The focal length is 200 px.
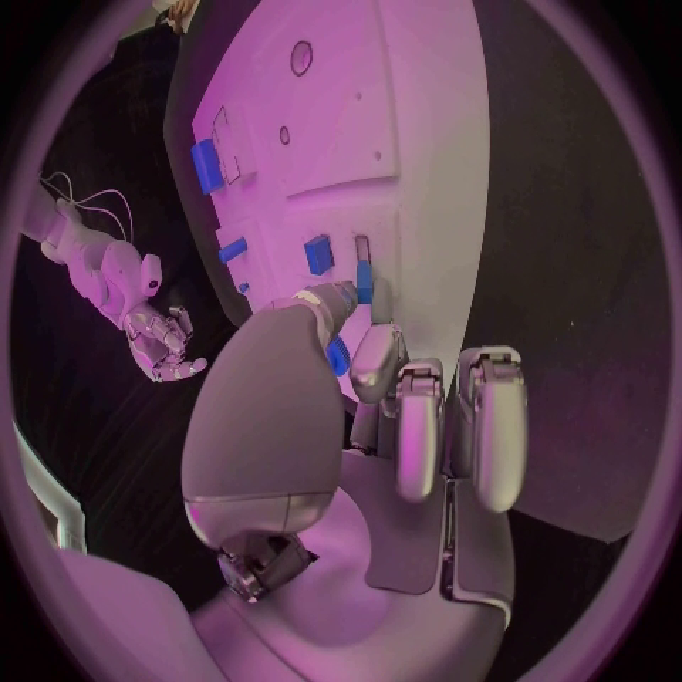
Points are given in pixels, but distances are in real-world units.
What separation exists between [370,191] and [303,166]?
5.6cm

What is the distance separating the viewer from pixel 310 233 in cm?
15.7

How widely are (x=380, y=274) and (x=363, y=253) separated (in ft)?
0.057

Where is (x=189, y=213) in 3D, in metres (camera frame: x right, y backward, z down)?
(-0.380, -0.343, -0.253)

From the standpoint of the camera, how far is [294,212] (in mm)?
161

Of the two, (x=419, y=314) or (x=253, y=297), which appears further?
(x=253, y=297)

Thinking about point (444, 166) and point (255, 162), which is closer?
point (444, 166)

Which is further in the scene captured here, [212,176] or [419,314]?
[212,176]

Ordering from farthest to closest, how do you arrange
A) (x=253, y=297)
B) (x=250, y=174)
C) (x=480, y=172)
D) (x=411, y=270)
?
(x=253, y=297) → (x=250, y=174) → (x=411, y=270) → (x=480, y=172)

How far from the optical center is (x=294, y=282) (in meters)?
0.222

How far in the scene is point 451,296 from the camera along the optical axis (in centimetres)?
11.6

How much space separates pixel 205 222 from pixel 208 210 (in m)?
0.046

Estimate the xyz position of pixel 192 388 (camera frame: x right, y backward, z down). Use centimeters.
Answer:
(-77.4, -79.8, 18.7)

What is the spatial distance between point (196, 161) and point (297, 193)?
6.73 inches

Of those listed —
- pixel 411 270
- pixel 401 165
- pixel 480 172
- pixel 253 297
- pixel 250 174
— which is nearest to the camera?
pixel 480 172

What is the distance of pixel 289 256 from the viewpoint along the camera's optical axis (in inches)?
7.85

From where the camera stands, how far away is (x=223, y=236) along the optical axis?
256 millimetres

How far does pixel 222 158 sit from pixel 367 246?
0.673 feet

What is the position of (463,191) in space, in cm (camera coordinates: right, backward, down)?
(6.3, -7.9, -6.5)

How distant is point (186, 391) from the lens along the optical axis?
77.8 centimetres

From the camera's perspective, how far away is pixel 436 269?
11.4cm

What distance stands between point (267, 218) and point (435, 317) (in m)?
0.189

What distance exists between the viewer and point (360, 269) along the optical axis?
0.134 meters
